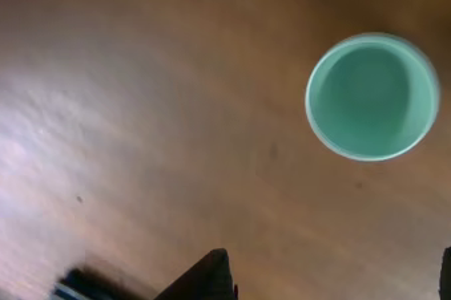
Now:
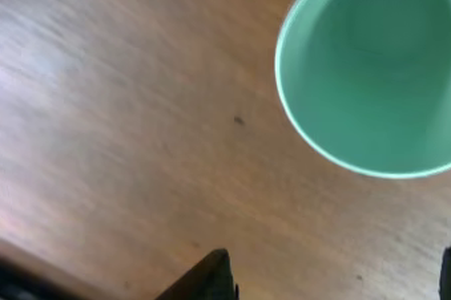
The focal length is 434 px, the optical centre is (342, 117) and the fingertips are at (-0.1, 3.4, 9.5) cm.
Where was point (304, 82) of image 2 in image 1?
[323, 113]
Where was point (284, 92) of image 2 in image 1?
[311, 115]
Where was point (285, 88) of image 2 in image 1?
[312, 113]
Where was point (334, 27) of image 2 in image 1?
[337, 82]
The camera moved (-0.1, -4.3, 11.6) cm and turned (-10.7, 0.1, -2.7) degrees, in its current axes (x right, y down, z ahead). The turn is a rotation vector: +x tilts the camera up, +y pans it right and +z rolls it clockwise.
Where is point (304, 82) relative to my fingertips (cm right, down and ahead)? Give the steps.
In image 1: (323, 113)
Lens distortion: small
Without the rotation = (323, 113) rotated by (10.7, -0.1, 2.7) degrees = (324, 30)
Parallax in y = 30 - 82 = -52 px
Pixels from centre = 30 - 117 = -87 px
Depth = (focal length · move down - pixels from centre · move ahead) / parallax = (434 · (-4.3) - (-87) · 11.6) / (-52) = (-1866.2 - (-1009.2)) / (-52) = -857 / (-52) = 16.5 cm
Right of the camera = (x - centre x) · depth / focal length = (304 - 342) · 16.5 / 434 = -1.4 cm
Down from the camera = (y - centre y) · depth / focal length = (82 - 117) · 16.5 / 434 = -1.3 cm
From the fingertips = (right, down, depth) - fingertips = (-1.4, -1.3, 16.5) - (-0.1, 3.4, 9.5) = (-1.3, -4.7, 7.0) cm
If I closed now, would that point be between the fingertips? no
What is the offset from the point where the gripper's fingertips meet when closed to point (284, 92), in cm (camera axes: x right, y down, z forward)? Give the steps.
In image 1: (311, 115)
Lens distortion: small
Without the rotation = (311, 115) rotated by (10.7, -0.1, 2.7) degrees = (312, 31)
Parallax in y = 31 - 92 = -61 px
Pixels from centre = 31 - 117 = -86 px
Depth = (focal length · move down - pixels from centre · move ahead) / parallax = (434 · (-4.3) - (-86) · 11.6) / (-61) = (-1866.2 - (-997.6)) / (-61) = -868.6 / (-61) = 14.2 cm
Right of the camera = (x - centre x) · depth / focal length = (284 - 342) · 14.2 / 434 = -1.9 cm
Down from the camera = (y - centre y) · depth / focal length = (92 - 117) · 14.2 / 434 = -0.8 cm
From the fingertips = (right, down, depth) - fingertips = (-1.9, -0.8, 14.2) - (-0.1, 3.4, 9.5) = (-1.8, -4.2, 4.7) cm
If I closed now, would that point be between the fingertips? no
